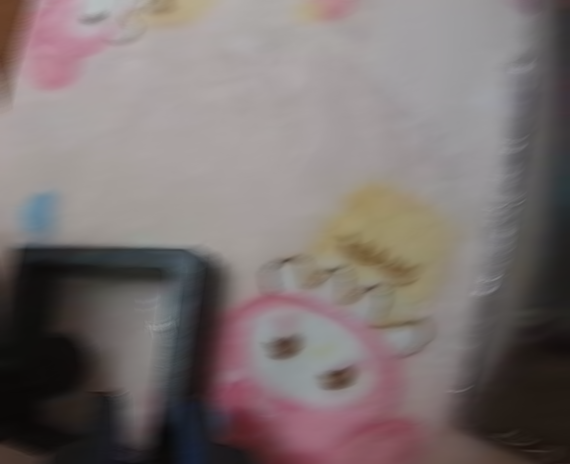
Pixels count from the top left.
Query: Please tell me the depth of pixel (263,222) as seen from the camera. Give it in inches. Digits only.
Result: 6.0
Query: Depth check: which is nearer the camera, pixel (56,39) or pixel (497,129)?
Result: pixel (497,129)
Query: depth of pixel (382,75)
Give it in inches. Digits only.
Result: 6.5
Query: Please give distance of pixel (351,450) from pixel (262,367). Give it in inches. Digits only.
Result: 1.4
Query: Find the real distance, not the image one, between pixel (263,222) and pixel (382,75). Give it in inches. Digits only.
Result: 2.7
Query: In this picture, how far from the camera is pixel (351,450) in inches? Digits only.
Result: 5.2
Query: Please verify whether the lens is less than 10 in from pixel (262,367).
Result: Yes
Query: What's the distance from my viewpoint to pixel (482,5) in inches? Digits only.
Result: 7.2
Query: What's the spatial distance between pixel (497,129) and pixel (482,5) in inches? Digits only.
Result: 2.5
